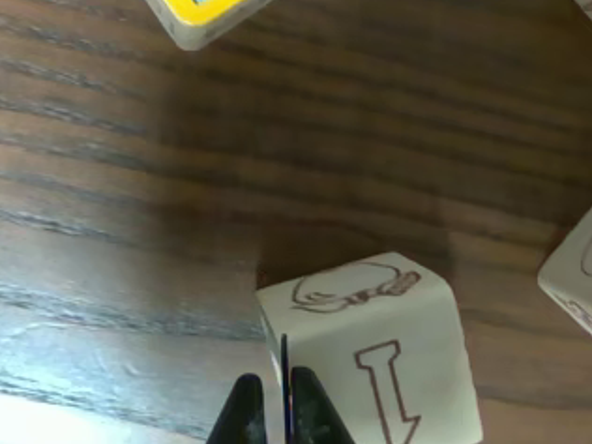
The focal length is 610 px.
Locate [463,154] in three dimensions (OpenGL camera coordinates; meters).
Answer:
(0.035, 0.014, -0.131)

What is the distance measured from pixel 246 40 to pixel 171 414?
7.8cm

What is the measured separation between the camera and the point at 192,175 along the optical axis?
12.0 centimetres

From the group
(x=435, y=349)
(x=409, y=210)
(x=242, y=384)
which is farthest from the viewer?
(x=409, y=210)

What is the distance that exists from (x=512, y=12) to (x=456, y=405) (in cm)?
8.1

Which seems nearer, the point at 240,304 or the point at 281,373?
the point at 281,373

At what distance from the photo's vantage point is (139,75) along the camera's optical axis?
11.6 centimetres

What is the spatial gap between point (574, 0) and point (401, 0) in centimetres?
3.8

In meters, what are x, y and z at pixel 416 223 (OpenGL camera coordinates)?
(0.025, 0.000, -0.131)

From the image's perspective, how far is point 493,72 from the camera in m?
0.130

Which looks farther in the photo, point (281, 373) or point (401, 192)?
point (401, 192)

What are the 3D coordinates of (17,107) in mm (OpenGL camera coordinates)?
(-53, 22, -112)

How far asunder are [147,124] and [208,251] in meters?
0.028

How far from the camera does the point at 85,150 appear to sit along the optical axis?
0.116m

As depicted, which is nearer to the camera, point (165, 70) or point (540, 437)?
point (165, 70)

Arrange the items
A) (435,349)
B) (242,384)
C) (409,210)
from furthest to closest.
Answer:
(409,210), (435,349), (242,384)

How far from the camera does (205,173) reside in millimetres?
121

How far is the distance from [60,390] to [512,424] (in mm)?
100

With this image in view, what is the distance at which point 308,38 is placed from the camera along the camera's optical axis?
121mm

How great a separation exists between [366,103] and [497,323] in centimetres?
5.7

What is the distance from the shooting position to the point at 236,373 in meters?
0.128

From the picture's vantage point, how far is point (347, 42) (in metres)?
0.123

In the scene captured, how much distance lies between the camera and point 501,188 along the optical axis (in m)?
0.134
